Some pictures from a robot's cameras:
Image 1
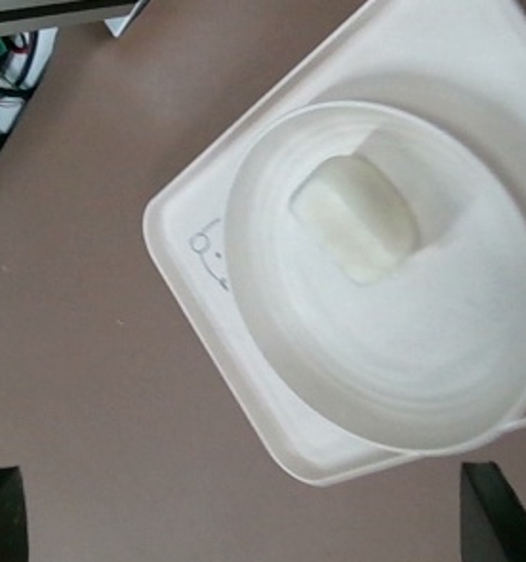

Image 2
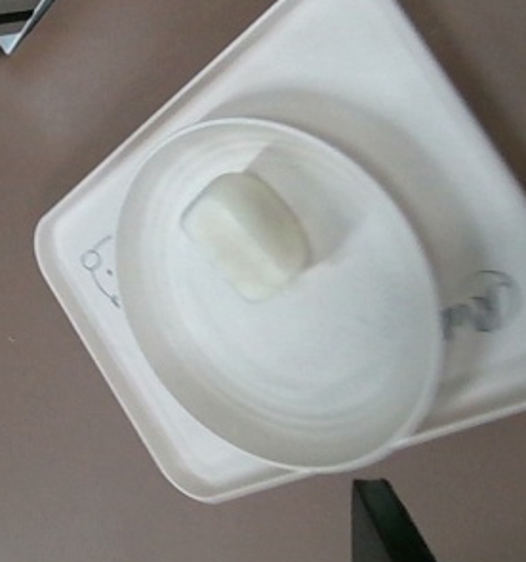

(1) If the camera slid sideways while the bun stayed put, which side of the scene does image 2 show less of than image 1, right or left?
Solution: Left.
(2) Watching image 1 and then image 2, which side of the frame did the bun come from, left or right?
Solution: Right.
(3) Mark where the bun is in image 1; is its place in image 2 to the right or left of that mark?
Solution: Left.
